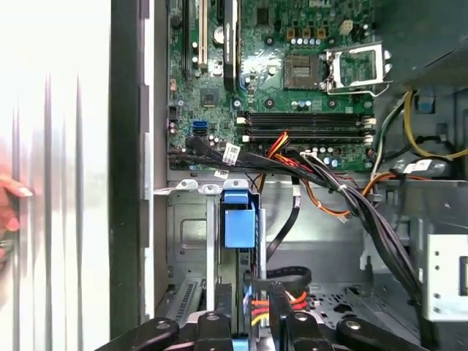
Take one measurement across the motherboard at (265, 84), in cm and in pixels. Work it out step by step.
Real span ≈ 22.5 cm
Edges: (169, 82), (362, 86)
Span in the image = √((362 - 169)² + (86 - 82)²) = 193 px
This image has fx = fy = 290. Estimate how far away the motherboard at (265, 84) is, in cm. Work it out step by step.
Distance from the camera = focal length · real span / span in the image = 290 · 22.5 / 193 = 33.8 cm
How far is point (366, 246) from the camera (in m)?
0.301
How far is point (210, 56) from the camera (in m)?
0.340
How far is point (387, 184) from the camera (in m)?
0.310
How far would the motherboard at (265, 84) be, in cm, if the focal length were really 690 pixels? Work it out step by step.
Distance from the camera = focal length · real span / span in the image = 690 · 22.5 / 193 = 80.4 cm
